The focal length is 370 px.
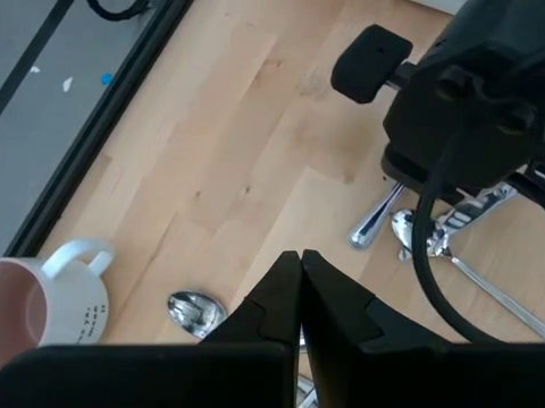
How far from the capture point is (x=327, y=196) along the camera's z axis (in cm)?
35.3

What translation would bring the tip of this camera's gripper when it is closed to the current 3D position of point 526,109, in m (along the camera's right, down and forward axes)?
(0.104, -0.062, 0.054)

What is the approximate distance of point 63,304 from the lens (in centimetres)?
29.1

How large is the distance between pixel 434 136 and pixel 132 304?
0.312m

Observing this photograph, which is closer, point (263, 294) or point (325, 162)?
point (263, 294)

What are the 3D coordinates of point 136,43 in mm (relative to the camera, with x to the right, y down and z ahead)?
(-148, -175, 398)

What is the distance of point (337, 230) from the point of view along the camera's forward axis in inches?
13.61

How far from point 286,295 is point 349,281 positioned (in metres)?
0.017

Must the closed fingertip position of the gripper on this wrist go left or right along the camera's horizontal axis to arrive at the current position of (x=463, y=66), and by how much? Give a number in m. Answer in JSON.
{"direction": "right", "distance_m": 0.078}

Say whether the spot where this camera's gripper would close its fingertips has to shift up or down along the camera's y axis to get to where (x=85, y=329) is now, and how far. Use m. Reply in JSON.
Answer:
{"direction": "down", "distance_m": 0.091}

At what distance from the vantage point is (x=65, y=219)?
0.387 m

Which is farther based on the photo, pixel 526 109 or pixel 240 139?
pixel 240 139

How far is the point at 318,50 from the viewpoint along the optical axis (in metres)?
0.382

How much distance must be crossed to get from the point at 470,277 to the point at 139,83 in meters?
0.383

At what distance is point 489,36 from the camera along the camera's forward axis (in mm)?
159

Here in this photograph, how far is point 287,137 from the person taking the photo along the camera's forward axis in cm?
36.9

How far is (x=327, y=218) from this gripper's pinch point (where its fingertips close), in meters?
0.244

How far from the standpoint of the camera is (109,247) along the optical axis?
0.350 meters

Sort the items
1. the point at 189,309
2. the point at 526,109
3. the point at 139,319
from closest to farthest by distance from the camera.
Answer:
the point at 526,109 → the point at 189,309 → the point at 139,319

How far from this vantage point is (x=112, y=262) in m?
0.371

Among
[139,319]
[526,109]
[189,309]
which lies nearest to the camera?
[526,109]

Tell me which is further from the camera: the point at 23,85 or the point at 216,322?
the point at 23,85

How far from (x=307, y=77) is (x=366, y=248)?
0.183m

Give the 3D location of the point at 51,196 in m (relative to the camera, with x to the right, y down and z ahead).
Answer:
(-0.231, -0.008, 0.379)

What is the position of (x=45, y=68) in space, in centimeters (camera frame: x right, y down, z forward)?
(-92.4, -55.3, 147.7)

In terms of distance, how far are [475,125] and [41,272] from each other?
31.5 cm

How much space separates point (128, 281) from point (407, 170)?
28.5cm
